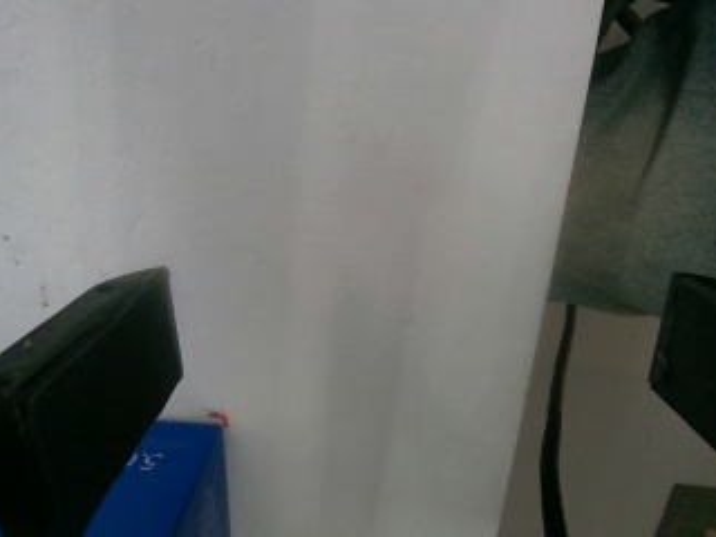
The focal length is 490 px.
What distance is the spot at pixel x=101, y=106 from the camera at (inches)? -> 7.4 in.
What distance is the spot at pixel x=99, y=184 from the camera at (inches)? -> 7.8 in.
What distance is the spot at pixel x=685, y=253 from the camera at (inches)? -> 12.0 in.
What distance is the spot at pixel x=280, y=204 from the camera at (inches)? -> 7.9 in.
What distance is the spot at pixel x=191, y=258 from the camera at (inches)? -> 8.2 in.
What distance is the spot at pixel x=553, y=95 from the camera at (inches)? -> 7.3 in.
